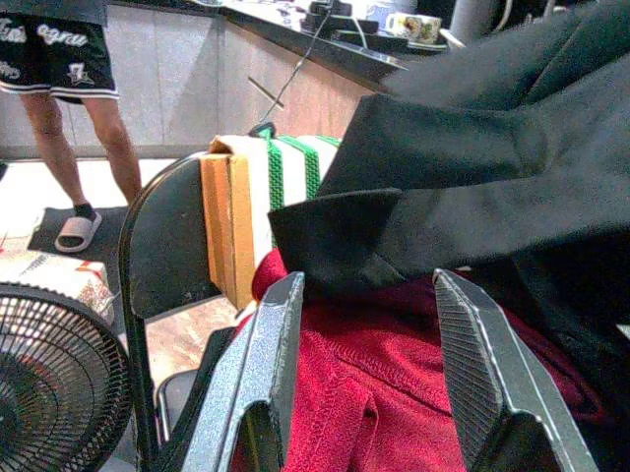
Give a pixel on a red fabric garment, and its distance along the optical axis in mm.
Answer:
[374, 393], 163 mm
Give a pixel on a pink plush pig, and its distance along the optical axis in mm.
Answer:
There isn't a pink plush pig in this view.
